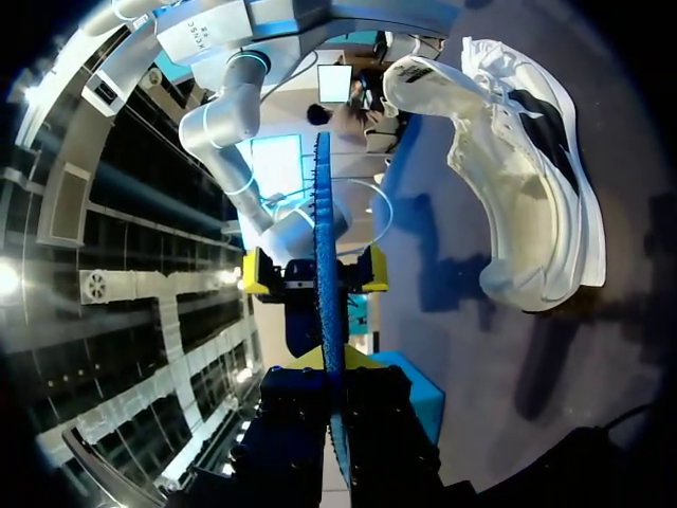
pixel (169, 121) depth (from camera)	3546 mm
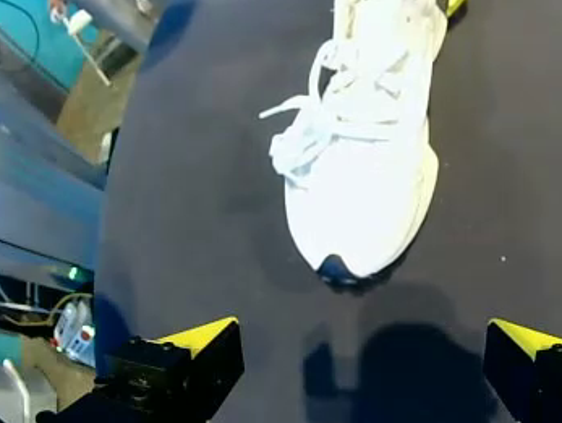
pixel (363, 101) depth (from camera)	204 mm
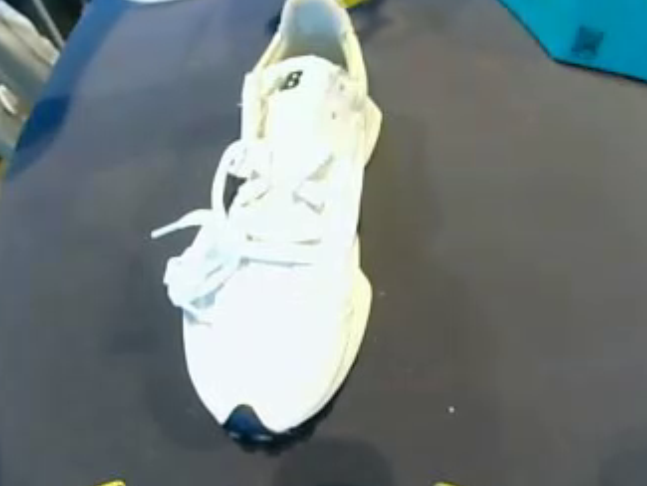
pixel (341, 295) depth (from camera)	213 mm
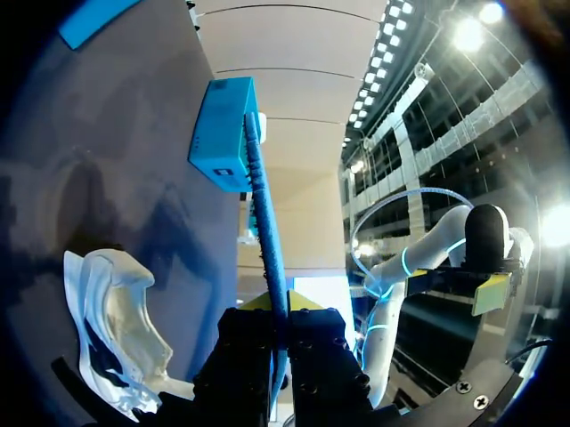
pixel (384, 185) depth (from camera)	5827 mm
